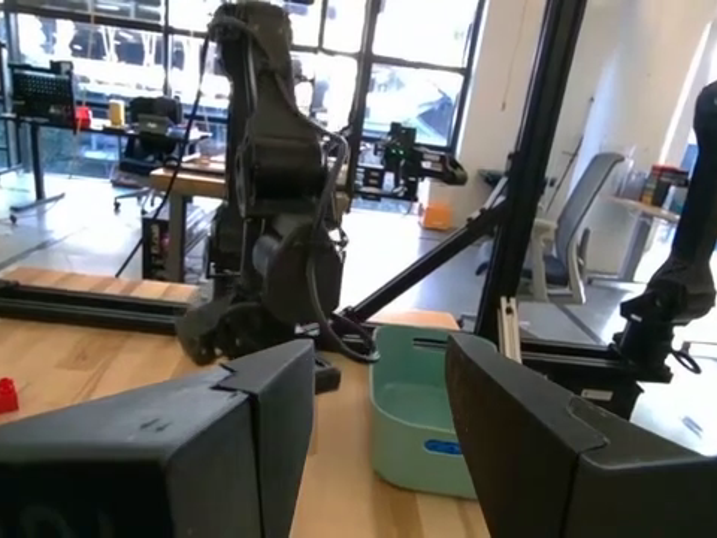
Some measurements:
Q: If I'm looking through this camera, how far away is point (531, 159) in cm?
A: 60.3
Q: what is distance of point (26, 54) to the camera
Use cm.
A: 383.4
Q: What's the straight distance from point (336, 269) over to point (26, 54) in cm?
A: 475.0
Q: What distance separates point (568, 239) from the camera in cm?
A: 223.2
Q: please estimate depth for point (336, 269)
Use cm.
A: 36.7
